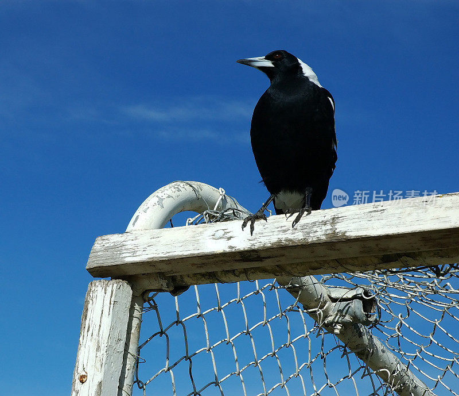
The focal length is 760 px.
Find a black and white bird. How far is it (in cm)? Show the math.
Pixel: (292, 136)
Edges: (287, 52), (294, 226)
Span in the image = √((294 - 287)² + (226 - 52)²) = 174 px
True span ≈ 31.0 cm
Distance from the camera = focal length · true span / span in the image = 760 · 31.0 / 174 = 135.4 cm
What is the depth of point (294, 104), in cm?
135.8
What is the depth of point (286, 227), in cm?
93.9
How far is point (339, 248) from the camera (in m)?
0.93
